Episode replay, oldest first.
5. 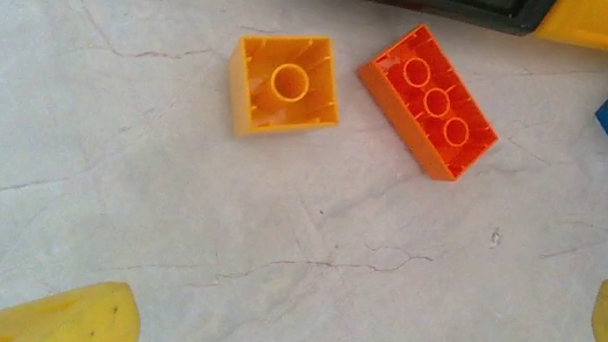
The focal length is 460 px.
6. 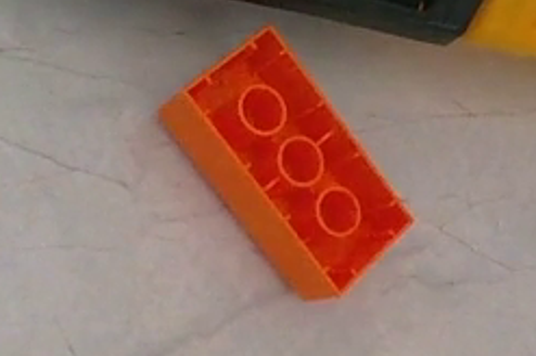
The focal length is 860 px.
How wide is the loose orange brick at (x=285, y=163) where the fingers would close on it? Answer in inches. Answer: about 1.4 in
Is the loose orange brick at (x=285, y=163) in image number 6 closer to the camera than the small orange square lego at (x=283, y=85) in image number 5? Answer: no
